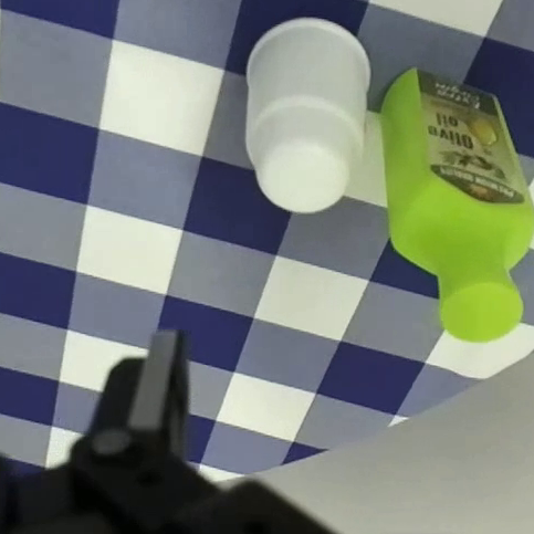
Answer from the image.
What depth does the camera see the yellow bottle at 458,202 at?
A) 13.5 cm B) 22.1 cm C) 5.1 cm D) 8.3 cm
B
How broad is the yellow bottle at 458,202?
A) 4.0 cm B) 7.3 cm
A
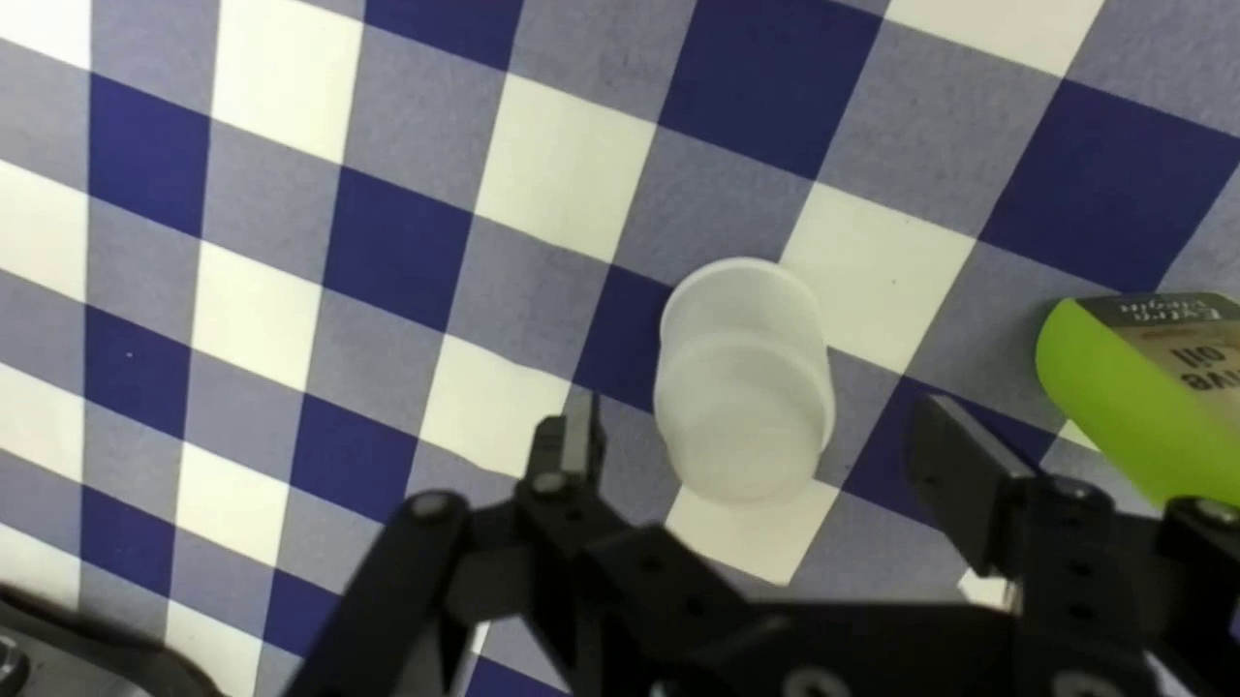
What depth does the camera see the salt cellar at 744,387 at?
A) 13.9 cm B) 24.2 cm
A
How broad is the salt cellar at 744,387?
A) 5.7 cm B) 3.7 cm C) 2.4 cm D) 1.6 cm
B
